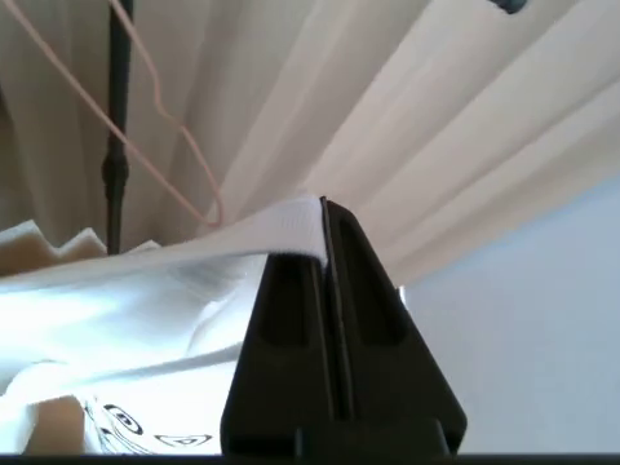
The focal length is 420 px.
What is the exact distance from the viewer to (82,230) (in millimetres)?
1205

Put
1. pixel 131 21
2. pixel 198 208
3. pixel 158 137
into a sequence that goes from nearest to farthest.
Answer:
pixel 131 21 < pixel 158 137 < pixel 198 208

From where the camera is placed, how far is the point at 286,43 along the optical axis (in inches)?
24.68

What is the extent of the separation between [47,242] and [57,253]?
0.154 feet

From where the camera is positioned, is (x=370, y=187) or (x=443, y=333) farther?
(x=443, y=333)

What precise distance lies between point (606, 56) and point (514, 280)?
23.14 inches

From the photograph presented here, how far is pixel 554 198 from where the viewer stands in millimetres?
994

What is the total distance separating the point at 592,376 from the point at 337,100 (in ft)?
2.537

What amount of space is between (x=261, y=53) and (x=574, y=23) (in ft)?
1.461

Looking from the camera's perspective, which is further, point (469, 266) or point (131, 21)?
point (469, 266)

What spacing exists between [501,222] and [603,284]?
0.283 meters

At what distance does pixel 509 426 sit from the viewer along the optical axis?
1.039 meters

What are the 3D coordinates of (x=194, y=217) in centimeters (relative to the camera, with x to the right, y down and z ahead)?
(-32.4, -4.2, 115.4)

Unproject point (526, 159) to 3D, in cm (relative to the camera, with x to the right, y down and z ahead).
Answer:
(45.2, -15.3, 89.5)

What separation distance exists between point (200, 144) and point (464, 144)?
0.537m

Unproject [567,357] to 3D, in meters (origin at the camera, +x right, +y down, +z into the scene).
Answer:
(0.566, 0.275, 0.942)

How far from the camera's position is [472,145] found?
854mm

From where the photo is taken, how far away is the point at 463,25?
0.597 meters

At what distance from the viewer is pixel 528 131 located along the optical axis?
0.814 m

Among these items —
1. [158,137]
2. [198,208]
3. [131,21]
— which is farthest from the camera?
[198,208]

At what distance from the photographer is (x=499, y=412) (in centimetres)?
106.9

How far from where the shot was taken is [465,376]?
3.865 ft

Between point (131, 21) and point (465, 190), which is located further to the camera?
point (465, 190)
